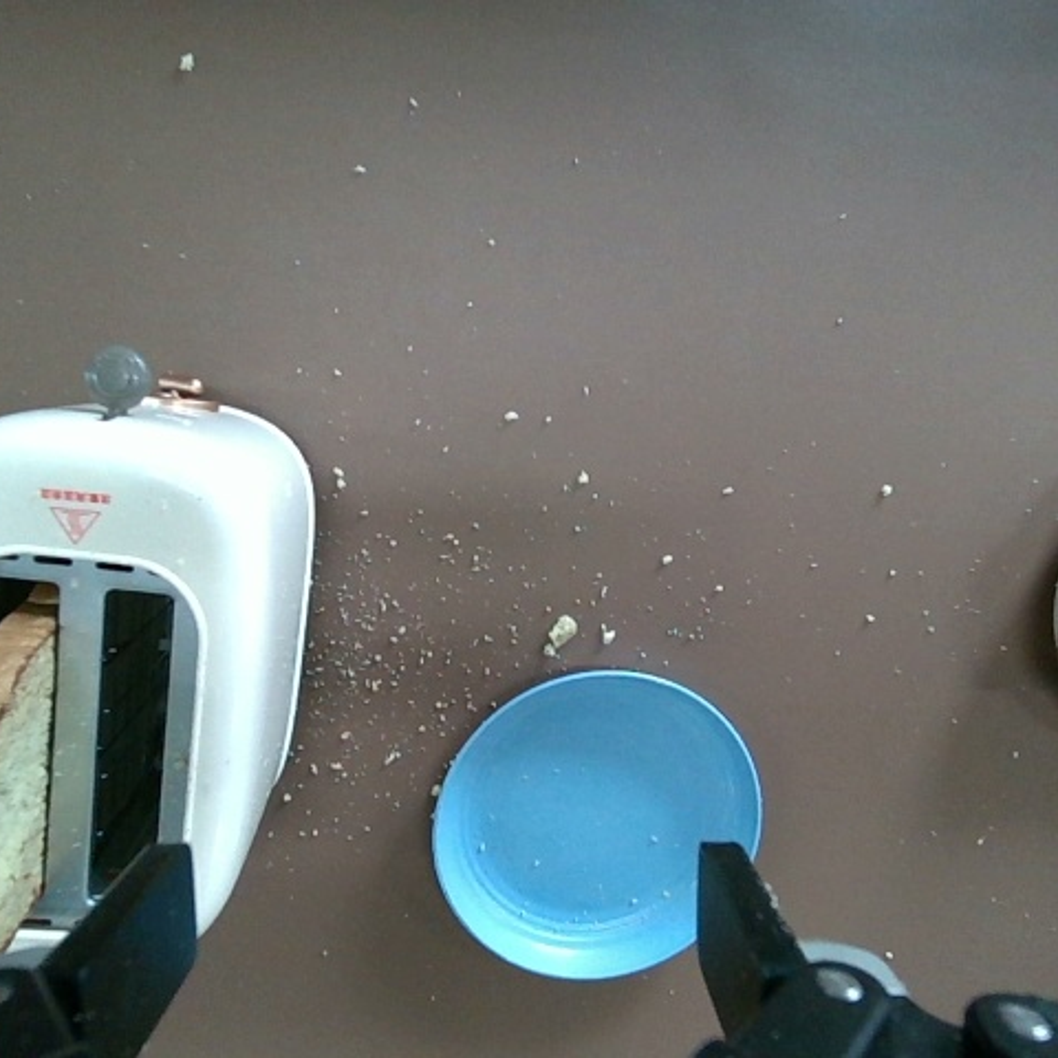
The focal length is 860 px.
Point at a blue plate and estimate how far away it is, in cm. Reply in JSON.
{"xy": [580, 799], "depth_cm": 51.8}
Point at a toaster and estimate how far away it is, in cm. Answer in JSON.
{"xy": [159, 508], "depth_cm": 30.7}
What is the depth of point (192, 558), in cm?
31.2
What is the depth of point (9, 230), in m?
0.432
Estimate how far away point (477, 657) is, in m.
0.501
